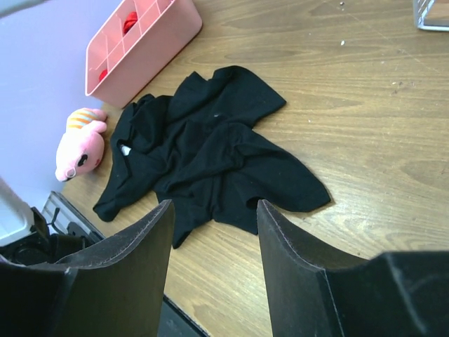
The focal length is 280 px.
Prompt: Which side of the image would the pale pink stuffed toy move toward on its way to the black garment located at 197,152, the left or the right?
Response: right

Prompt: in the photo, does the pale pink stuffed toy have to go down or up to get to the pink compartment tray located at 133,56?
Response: up

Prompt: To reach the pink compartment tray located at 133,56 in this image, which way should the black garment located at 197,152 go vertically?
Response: up

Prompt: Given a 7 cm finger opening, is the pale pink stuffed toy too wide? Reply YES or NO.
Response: YES

